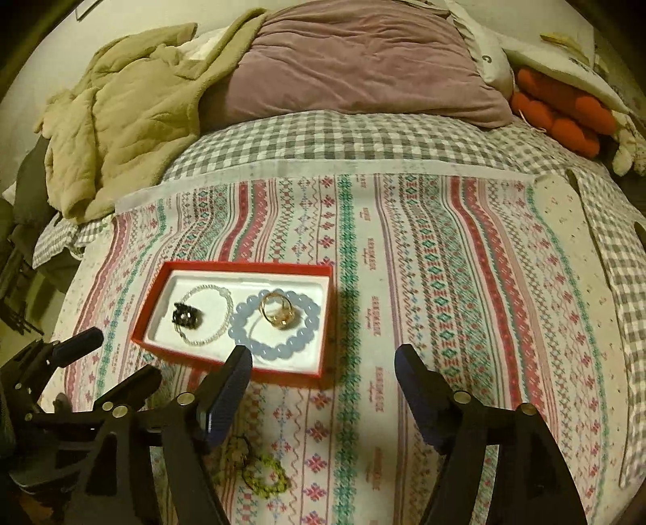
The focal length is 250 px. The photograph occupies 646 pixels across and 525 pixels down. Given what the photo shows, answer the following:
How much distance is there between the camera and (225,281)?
0.736 feet

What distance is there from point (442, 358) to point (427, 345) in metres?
0.019

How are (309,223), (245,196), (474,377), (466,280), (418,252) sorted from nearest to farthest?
(474,377) < (466,280) < (418,252) < (309,223) < (245,196)

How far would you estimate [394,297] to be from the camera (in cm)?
23.8

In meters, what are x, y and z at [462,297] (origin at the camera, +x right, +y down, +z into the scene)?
(0.142, 0.014, 0.227)

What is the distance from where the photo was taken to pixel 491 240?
0.842 feet

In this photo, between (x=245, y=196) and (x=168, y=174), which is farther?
(x=168, y=174)

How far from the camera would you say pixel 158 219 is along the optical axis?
0.354 metres

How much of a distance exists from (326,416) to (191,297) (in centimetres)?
16.6

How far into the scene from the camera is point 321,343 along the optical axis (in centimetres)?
16.9

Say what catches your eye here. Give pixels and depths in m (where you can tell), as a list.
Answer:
- grey checked sheet (343, 137): 0.356 m
- striped patterned cloth (424, 283): 0.241 m
- orange plush toy (561, 113)
- crumpled tan blanket (121, 121)
- mauve pillow (363, 61)

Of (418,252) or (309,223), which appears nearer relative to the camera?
(418,252)

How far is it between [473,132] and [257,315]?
0.538 metres

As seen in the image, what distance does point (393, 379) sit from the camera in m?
0.194

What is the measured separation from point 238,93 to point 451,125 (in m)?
0.483

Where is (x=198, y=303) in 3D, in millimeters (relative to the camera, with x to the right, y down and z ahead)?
(-120, 18, 217)

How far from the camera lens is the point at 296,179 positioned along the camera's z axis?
32.4cm

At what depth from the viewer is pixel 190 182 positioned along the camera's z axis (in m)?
0.340
